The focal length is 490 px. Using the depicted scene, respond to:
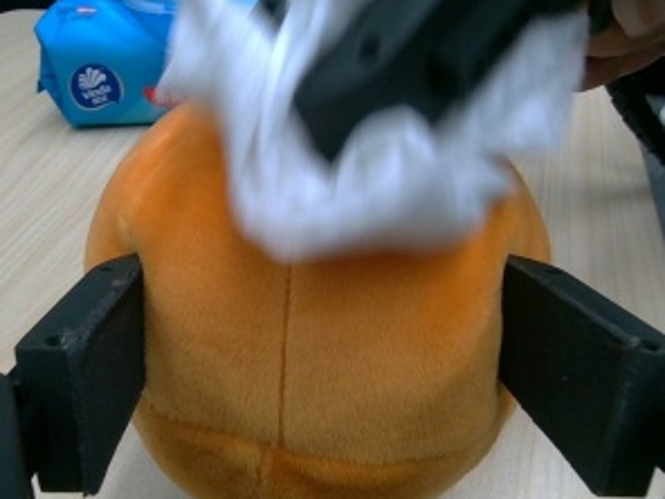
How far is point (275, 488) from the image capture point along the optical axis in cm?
9.5

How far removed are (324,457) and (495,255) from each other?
49mm

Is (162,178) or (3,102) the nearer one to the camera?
(162,178)

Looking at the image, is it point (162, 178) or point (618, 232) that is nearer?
point (162, 178)

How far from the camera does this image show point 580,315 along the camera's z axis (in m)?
0.077

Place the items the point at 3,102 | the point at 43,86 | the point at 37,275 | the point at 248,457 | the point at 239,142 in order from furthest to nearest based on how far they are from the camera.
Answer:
the point at 3,102 → the point at 43,86 → the point at 37,275 → the point at 248,457 → the point at 239,142

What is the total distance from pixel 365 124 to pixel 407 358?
0.120 feet

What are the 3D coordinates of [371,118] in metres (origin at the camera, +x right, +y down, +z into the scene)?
(0.005, -0.017, 0.065)

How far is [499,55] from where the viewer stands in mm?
77

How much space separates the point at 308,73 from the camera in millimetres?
64

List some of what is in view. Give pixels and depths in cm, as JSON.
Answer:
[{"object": "white wipe", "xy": [385, 158], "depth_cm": 6.1}, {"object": "orange plush ball", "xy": [297, 360], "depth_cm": 7.8}]

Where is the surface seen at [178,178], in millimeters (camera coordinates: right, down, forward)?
(-27, -12, 82)

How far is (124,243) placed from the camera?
8.6cm

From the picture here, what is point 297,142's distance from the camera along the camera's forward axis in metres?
0.066

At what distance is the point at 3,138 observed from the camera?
31.2cm

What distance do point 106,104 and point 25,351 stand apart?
282 millimetres

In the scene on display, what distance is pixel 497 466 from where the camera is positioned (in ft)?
0.536

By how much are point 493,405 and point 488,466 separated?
0.280 feet
